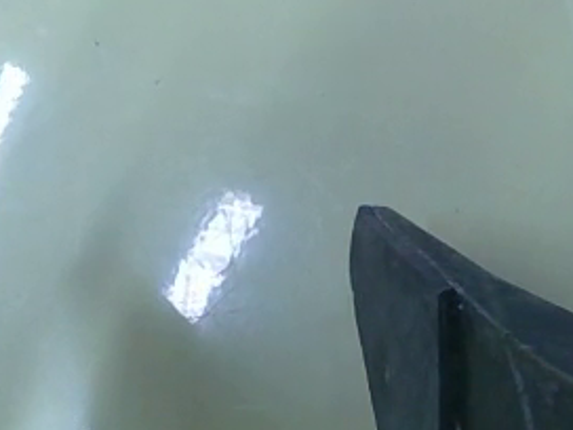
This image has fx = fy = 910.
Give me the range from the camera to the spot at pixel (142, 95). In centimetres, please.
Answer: Around 19.0 centimetres.
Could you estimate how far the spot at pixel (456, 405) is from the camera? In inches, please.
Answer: Around 3.9 inches.
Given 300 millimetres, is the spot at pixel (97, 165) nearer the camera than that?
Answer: Yes.
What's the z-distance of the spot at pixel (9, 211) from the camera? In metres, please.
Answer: Around 0.191 metres.
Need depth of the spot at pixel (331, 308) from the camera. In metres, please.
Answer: Around 0.181 metres.
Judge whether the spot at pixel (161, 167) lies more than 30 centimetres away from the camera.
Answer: No.
